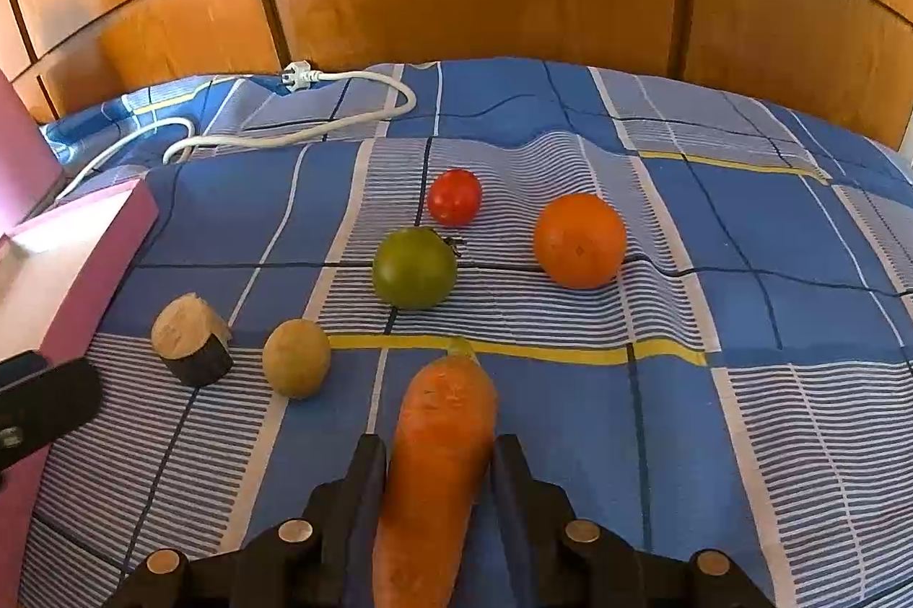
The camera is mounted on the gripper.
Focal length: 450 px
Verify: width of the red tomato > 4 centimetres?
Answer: No
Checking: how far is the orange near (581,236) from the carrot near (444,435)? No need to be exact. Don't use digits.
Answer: Ten centimetres
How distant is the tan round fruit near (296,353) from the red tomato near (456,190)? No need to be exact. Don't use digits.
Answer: Eleven centimetres
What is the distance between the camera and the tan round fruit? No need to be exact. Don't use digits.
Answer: Fifteen centimetres
